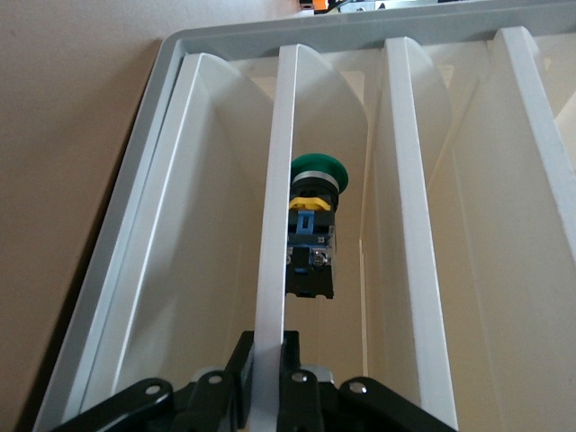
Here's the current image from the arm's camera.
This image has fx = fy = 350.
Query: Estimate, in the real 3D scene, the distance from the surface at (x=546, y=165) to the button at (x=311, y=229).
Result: 0.112 m
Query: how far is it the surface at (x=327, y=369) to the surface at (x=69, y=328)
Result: About 0.112 m, straight-line.
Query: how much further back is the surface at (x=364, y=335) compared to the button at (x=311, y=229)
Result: The surface at (x=364, y=335) sits 0.224 m further back.
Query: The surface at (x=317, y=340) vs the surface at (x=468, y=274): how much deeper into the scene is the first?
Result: I'd say 0.156 m.
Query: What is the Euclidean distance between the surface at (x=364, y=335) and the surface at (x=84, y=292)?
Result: Approximately 0.312 m.
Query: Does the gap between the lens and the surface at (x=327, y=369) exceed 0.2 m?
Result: No
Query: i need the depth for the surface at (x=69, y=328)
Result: It's roughly 0.149 m from the lens.
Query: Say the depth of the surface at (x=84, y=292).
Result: I'd say 0.156 m.
